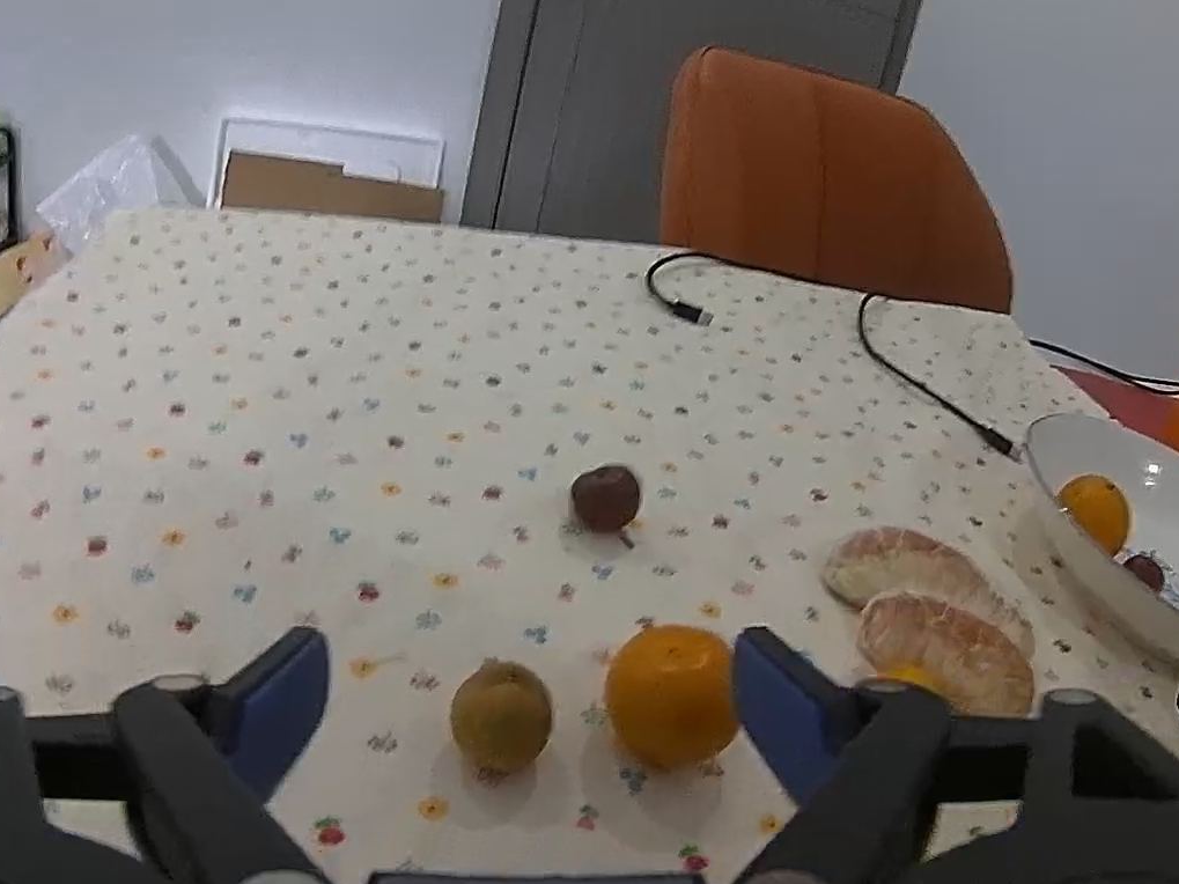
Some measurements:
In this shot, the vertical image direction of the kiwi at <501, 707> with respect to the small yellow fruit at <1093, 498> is down.
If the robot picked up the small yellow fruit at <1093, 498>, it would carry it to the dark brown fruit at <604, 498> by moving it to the left in the frame.
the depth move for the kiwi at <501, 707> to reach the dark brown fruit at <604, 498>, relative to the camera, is farther
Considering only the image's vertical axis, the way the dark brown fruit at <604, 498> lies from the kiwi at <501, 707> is up.
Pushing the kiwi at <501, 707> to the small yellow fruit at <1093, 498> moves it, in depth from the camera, farther
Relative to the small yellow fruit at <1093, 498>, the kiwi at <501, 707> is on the left in the image.
